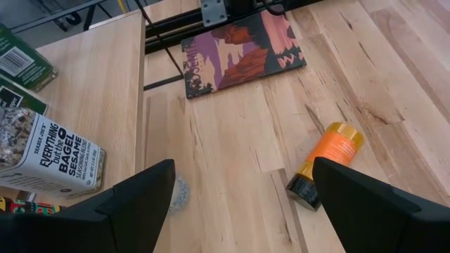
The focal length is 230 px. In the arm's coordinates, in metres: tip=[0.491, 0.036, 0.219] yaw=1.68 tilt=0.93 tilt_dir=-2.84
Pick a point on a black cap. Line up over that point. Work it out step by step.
Black cap: at (300, 188)
Spot straight below the gripper: (276, 230)
Error right in the picture ≈ 0.033 m
Error up in the picture ≈ 0.039 m
Picture right, in the arm's axes = (cos(yaw), sin(yaw)) = (cos(1.68), sin(1.68)) = (-0.109, 0.994)
Picture up, in the arm's axes = (-sin(yaw), cos(yaw)) = (-0.994, -0.109)
Move = error right × picture right + error up × picture up = 0.033 × (-0.109, 0.994) + 0.039 × (-0.994, -0.109) = (-0.042, 0.029) m
New position = tip + move = (0.491, 0.036) + (-0.042, 0.029) = (0.449, 0.065) m
Length of the move = √((-0.042)² + 0.029²) = 0.051 m
Already lined up (within 0.02 m)? 0.051 ≥ 0.02, so no
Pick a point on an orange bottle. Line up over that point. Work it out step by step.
Orange bottle: at (341, 141)
Spot straight below the gripper: (276, 230)
Error right in the picture ≈ 0.089 m
Error up in the picture ≈ 0.090 m
Picture right, in the arm's axes = (cos(yaw), sin(yaw)) = (cos(1.68), sin(1.68)) = (-0.109, 0.994)
Picture up, in the arm's axes = (-sin(yaw), cos(yaw)) = (-0.994, -0.109)
Move = error right × picture right + error up × picture up = 0.089 × (-0.109, 0.994) + 0.090 × (-0.994, -0.109) = (-0.099, 0.079) m
New position = tip + move = (0.491, 0.036) + (-0.099, 0.079) = (0.392, 0.115) m
Length of the move = √((-0.099)² + 0.079²) = 0.127 m
Already lined up (within 0.02 m)? 0.127 ≥ 0.02, so no
